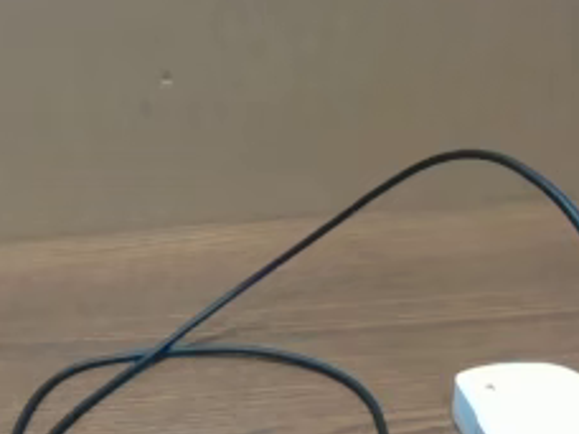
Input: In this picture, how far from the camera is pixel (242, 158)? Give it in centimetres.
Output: Its depth is about 62.1 centimetres.
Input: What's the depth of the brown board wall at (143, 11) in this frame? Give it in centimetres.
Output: Maybe 57.2 centimetres.
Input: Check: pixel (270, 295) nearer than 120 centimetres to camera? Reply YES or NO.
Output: YES.
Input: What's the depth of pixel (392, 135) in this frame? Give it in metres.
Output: Approximately 0.632 metres.
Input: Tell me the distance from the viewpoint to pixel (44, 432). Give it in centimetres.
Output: 39.8 centimetres.
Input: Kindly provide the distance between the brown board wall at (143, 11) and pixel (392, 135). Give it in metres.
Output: 0.204 metres
